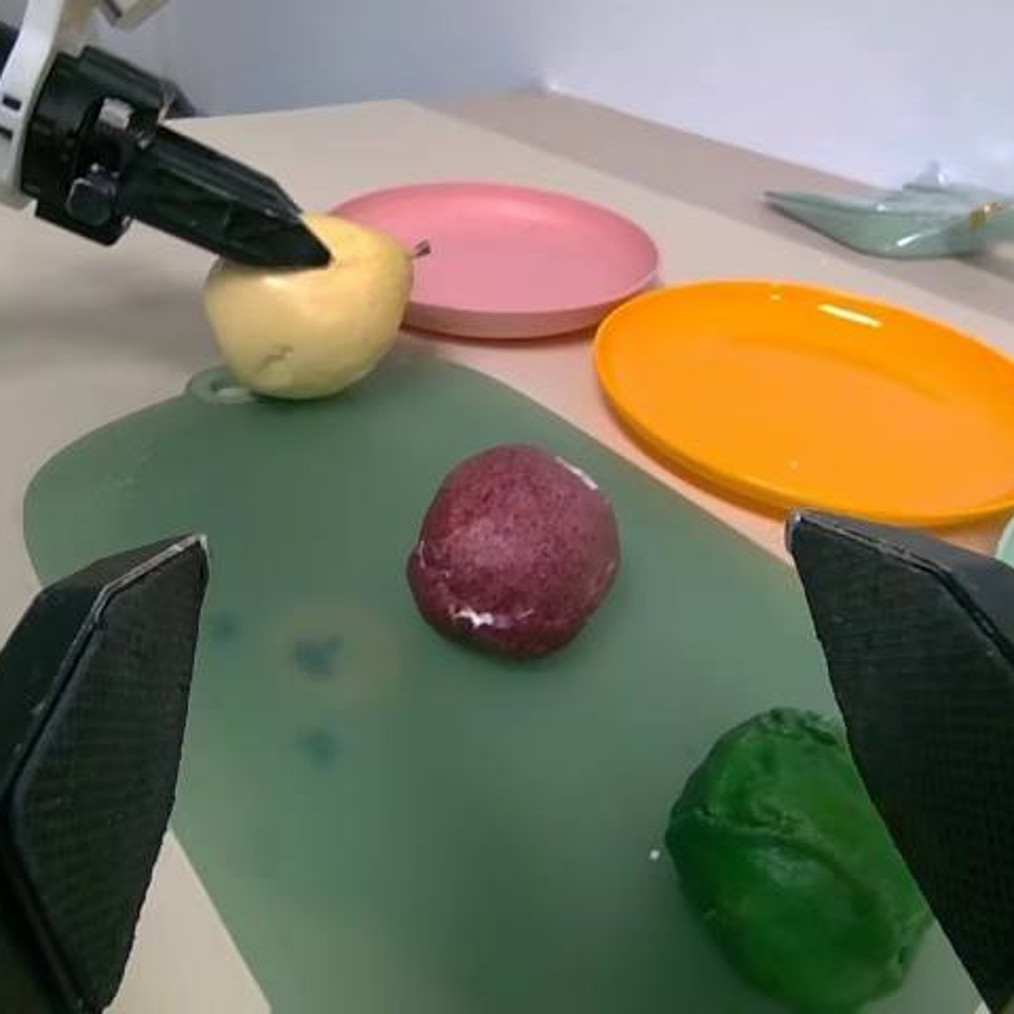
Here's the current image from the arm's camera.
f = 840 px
How broad is the speckled dark red-purple ball, in inches? Roughly is fine. Format: JSON -> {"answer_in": 2}
Which one is deeper in the image, the pink plate near (529, 263) or the fruit near (298, 332)? Format: JSON -> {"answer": "pink plate"}
What depth would a depth sensor at the camera report for the orange-yellow plate near (797, 396), in inches? Roughly is fine. Format: JSON -> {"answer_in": 15}
